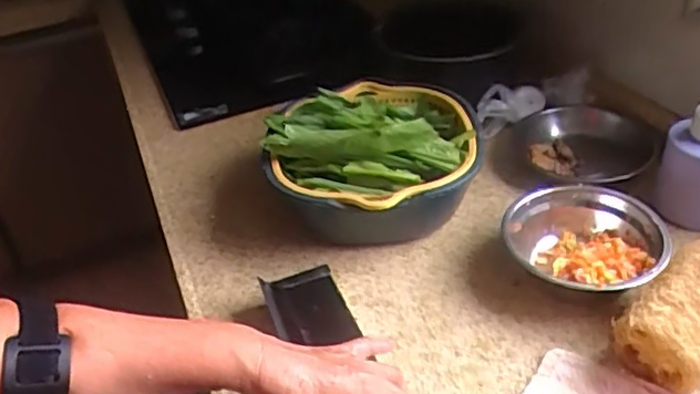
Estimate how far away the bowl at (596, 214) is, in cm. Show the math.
Endpoints: (502, 237), (670, 237)
Actual span ≈ 16.5 cm
Span in the image = 670 − 502 = 168 px
Focal length ≈ 640 px
Depth = focal length × actual span ÷ span in the image = 640 × 16.5 ÷ 168 = 62.9 cm
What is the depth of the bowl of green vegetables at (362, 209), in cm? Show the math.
Endpoints: (261, 158), (482, 158)
Actual span ≈ 25.0 cm
Span in the image = 482 − 261 = 221 px
Depth = focal length × actual span ÷ span in the image = 640 × 25.0 ÷ 221 = 72.4 cm
